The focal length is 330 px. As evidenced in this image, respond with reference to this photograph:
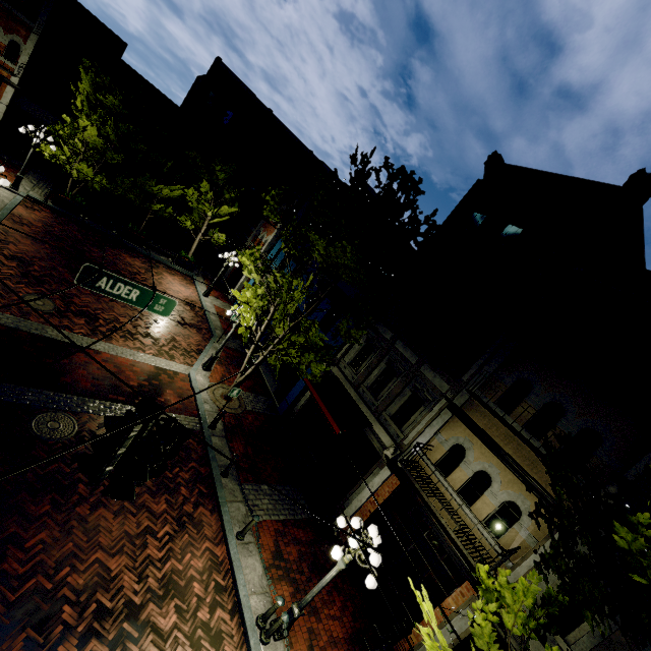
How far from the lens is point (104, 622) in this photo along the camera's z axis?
6016 millimetres

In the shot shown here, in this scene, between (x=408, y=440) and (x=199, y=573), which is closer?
(x=199, y=573)

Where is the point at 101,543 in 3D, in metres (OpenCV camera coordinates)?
(-4.81, 4.68, 6.98)

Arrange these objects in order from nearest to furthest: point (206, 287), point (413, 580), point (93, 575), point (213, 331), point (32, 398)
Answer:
point (93, 575) < point (32, 398) < point (413, 580) < point (213, 331) < point (206, 287)

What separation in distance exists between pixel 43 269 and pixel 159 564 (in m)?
12.6

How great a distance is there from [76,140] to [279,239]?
485 inches

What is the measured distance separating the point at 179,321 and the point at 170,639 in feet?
43.8

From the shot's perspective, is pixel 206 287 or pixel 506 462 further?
pixel 206 287

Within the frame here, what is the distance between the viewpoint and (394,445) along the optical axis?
11391 mm

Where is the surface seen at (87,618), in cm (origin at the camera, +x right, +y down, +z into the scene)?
(-432, 533, 591)

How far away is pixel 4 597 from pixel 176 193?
68.7ft

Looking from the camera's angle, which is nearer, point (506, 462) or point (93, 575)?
point (93, 575)

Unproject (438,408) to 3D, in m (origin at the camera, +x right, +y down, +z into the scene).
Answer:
(3.82, 2.79, 10.96)

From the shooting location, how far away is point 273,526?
33.1ft

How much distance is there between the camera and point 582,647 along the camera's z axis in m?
7.04

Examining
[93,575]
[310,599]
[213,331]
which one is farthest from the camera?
[213,331]

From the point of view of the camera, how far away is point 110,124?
17.5m

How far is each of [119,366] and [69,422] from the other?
316 cm

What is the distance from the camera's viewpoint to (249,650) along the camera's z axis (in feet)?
23.1

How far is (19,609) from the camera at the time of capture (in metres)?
5.48

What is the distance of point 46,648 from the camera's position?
5.32 m

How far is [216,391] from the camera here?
13930 mm

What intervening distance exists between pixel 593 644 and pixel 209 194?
24.5 m
